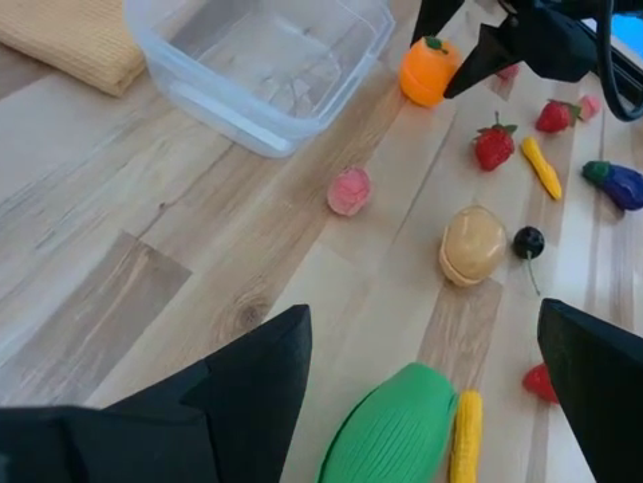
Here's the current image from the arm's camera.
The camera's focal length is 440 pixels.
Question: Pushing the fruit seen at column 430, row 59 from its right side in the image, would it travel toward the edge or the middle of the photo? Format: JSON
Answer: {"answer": "the middle"}

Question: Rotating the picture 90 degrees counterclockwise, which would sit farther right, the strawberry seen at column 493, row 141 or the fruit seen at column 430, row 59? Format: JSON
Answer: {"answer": "the strawberry"}

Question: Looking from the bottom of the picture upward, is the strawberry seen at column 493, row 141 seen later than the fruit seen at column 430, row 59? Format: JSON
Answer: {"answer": "no"}

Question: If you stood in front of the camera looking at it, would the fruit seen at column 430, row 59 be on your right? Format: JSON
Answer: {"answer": "no"}

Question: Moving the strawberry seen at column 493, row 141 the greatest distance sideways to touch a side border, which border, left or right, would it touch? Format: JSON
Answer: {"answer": "left"}

